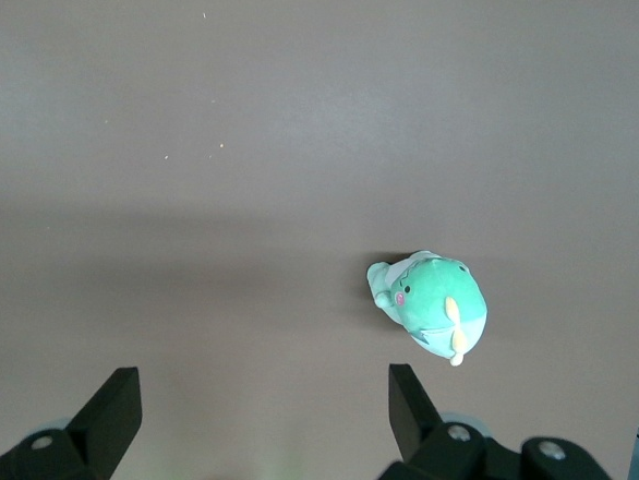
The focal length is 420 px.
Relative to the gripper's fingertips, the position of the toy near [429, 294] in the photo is higher.
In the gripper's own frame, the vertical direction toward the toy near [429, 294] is down.
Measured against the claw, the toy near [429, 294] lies right.
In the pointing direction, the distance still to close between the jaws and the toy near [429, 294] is 29 cm.
